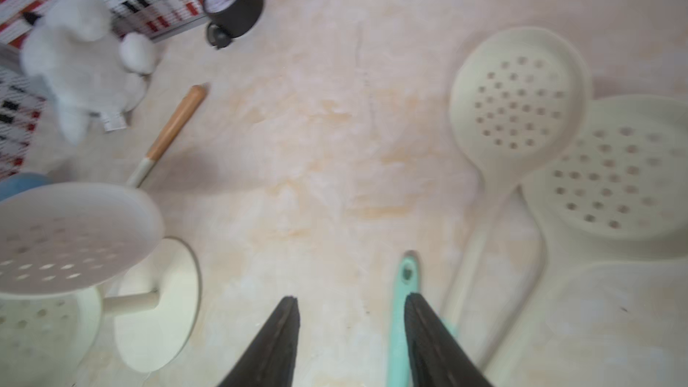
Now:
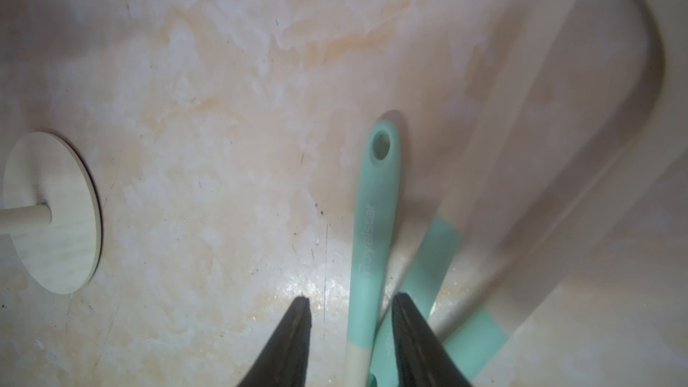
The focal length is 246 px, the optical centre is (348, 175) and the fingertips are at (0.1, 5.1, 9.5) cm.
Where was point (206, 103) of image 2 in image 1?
[296, 233]
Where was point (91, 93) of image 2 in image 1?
[216, 217]
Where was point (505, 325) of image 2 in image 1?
out of view
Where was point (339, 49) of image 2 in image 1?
[381, 212]
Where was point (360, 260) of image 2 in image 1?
[394, 347]
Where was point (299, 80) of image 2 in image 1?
[358, 226]
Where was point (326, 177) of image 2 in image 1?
[372, 288]
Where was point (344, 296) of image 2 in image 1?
[383, 378]
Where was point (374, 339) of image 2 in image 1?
out of view
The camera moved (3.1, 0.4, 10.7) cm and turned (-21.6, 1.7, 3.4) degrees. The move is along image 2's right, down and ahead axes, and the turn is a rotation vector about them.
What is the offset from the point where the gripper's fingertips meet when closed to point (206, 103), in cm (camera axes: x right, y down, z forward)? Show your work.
Match in image 1: (296, 233)
Lens distortion: small
Corrected for the turn = (296, 233) rotated by (21.6, -1.7, -3.4) degrees = (290, 142)
Disparity in x = 290 - 206 = 84 px
Pixels from centre = 290 - 348 = -58 px
Depth = (focal length * move right - pixels from centre * move ahead) / disparity = (246 * 3.1 - (-58) * 10.7) / 84 = (762.6 - (-620.6)) / 84 = 1383.2 / 84 = 16.5 cm
Right of the camera ~ -9.6 cm
Down from the camera ~ -4.5 cm
Offset = (right, down, depth) - fingertips = (-9.6, -4.5, 16.5) - (0.1, 5.1, 9.5) = (-9.7, -9.6, 7.0) cm
Is that point where the fingertips would close? no
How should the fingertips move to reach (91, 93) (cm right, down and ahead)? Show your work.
Match in image 1: (216, 217)
Lens distortion: small
Corrected for the turn = (216, 217) rotated by (21.6, -1.7, -3.4) degrees = (206, 131)
Disparity in x = 206 - 91 = 115 px
Pixels from centre = 206 - 348 = -142 px
Depth = (focal length * move right - pixels from centre * move ahead) / disparity = (246 * 3.1 - (-142) * 10.7) / 115 = (762.6 - (-1519.4)) / 115 = 2282 / 115 = 19.8 cm
Right of the camera ~ -20.7 cm
Down from the camera ~ -6.2 cm
Offset = (right, down, depth) - fingertips = (-20.7, -6.2, 19.8) - (0.1, 5.1, 9.5) = (-20.8, -11.3, 10.3) cm
Is that point where the fingertips would close? no
